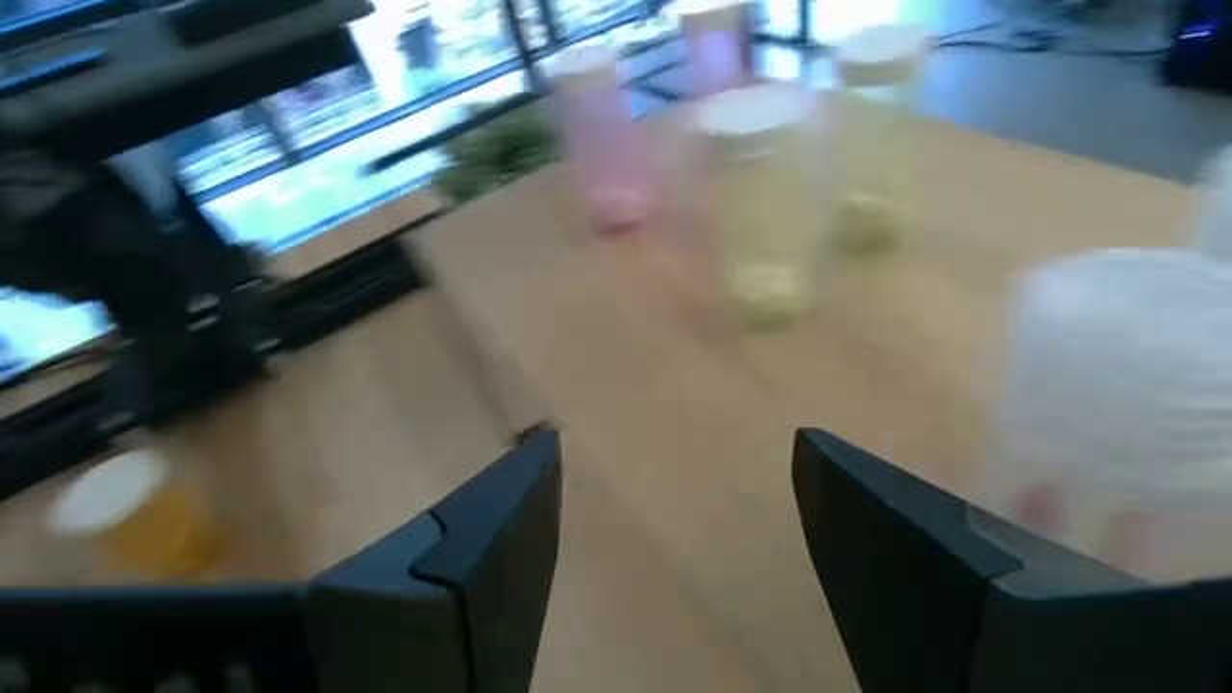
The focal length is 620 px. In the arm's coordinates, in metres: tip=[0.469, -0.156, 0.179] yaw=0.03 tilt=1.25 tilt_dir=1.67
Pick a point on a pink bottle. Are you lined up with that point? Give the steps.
Pink bottle: at (605, 147)
Spot straight below the gripper: (714, 564)
Error right in the picture: about -0.017 m
Error up in the picture: about 0.137 m
Picture right, in the arm's axes = (cos(yaw), sin(yaw)) = (cos(0.03), sin(0.03)) = (1.000, 0.030)
Picture up, in the arm's axes = (-sin(yaw), cos(yaw)) = (-0.030, 1.000)
Move = error right * picture right + error up * picture up = -0.017 * (1.000, 0.030) + 0.137 * (-0.030, 1.000) = (-0.021, 0.136) m
Target = tip + move = (0.469, -0.156) + (-0.021, 0.136) = (0.448, -0.020) m
Distance to move = sqrt((-0.021)^2 + 0.136^2) = 0.138 m
Lined up (within 0.02 m)? 0.138 >= 0.02, so no
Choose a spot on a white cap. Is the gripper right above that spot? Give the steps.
White cap: at (878, 56)
Spot straight below the gripper: (714, 564)
Error right in the picture: about 0.061 m
Error up in the picture: about 0.093 m
Picture right, in the arm's axes = (cos(yaw), sin(yaw)) = (cos(0.03), sin(0.03)) = (1.000, 0.030)
Picture up, in the arm's axes = (-sin(yaw), cos(yaw)) = (-0.030, 1.000)
Move = error right * picture right + error up * picture up = 0.061 * (1.000, 0.030) + 0.093 * (-0.030, 1.000) = (0.058, 0.095) m
Target = tip + move = (0.469, -0.156) + (0.058, 0.095) = (0.527, -0.061) m
Distance to move = sqrt(0.058^2 + 0.095^2) = 0.111 m
Lined up (within 0.02 m)? 0.111 >= 0.02, so no
